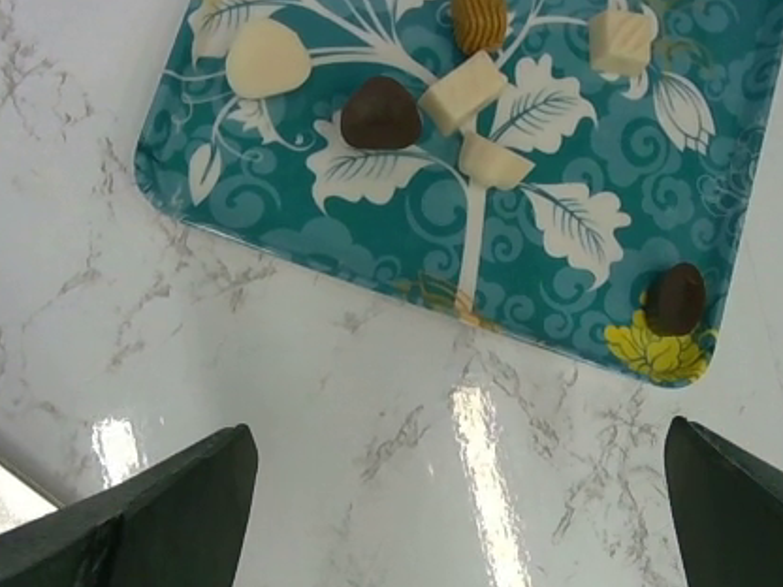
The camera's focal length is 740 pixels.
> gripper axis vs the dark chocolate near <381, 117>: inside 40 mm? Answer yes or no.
No
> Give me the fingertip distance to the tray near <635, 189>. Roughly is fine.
243 mm
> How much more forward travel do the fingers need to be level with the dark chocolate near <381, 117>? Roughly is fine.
184 mm
